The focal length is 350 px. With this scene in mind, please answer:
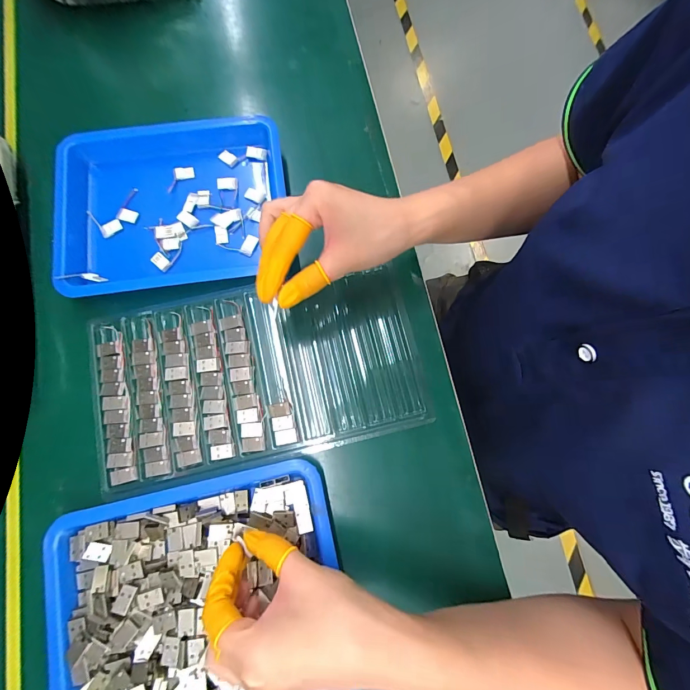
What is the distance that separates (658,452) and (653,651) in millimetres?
157

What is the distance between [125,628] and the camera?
25.9 centimetres

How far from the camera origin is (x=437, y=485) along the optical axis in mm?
315

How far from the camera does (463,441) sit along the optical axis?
12.56 inches

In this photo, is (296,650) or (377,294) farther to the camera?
(377,294)

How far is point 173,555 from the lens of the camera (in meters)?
0.28

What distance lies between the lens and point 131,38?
1.462ft

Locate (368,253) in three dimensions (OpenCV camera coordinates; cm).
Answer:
(1.7, -6.7, 25.4)

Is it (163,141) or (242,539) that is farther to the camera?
(163,141)

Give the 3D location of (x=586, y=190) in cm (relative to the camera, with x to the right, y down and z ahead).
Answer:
(15.5, -9.9, 22.4)

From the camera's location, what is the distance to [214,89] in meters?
0.51

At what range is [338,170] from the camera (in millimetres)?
386

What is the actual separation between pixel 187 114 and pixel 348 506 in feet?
1.95

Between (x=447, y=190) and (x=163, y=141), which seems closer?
(x=447, y=190)

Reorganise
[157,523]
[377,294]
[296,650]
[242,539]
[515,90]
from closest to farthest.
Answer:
[296,650], [242,539], [157,523], [377,294], [515,90]

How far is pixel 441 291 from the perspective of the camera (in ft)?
1.75

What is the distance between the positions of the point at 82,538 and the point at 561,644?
356 millimetres

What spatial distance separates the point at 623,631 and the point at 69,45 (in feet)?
2.70

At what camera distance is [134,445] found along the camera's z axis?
11.95 inches

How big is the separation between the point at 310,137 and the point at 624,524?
0.43 meters

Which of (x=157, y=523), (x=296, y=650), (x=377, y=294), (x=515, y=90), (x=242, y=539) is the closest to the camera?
(x=296, y=650)

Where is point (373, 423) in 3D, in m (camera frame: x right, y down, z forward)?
(0.026, 0.070, 0.315)

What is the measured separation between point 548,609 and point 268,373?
0.28 metres
